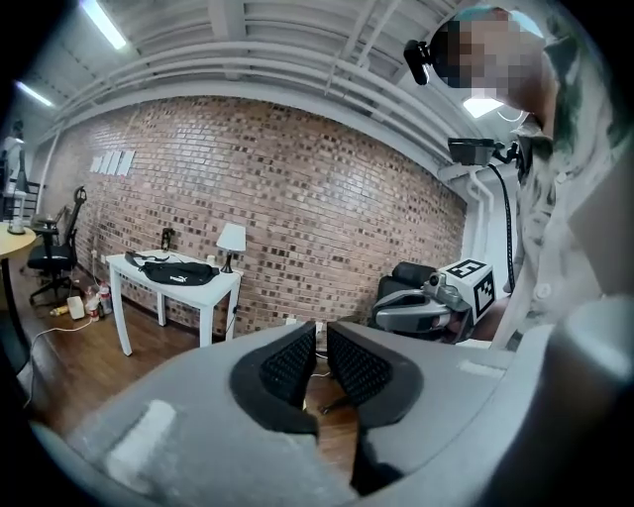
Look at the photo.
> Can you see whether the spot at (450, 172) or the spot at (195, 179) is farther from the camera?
The spot at (450, 172)
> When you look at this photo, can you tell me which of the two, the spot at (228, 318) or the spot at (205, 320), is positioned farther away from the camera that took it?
The spot at (228, 318)
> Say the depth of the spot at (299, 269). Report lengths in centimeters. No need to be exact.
About 125 cm
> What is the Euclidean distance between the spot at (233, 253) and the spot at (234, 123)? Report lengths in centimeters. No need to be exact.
About 121 cm
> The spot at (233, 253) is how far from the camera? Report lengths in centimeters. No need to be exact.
About 112 cm
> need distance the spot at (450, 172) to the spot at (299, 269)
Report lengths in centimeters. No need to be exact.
About 216 cm
